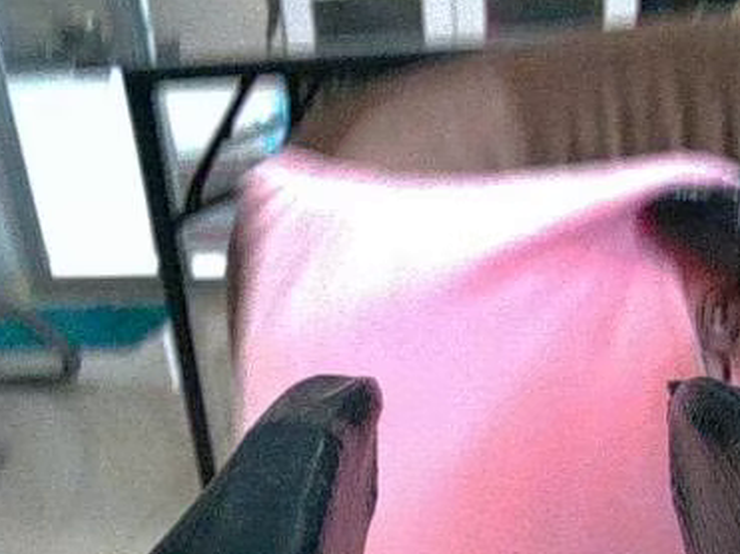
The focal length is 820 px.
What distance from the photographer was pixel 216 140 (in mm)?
1182

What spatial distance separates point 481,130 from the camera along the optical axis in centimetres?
78.9

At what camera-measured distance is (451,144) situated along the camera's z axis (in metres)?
0.775

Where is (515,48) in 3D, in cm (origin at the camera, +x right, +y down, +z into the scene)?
(15.3, -23.6, 84.3)

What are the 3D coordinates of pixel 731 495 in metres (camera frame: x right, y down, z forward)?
(0.035, 0.021, 0.073)

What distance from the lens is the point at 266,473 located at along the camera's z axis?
7.3 cm

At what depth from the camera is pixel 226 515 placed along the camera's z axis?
0.068 metres

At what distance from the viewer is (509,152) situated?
78.8 centimetres

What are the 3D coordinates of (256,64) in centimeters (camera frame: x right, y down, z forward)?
(-13.3, -25.3, 100.9)

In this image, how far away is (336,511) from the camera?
0.227 ft

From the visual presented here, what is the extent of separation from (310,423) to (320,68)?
3.135ft

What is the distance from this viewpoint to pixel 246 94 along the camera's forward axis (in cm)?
110.7

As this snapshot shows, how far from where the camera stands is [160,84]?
1056 mm
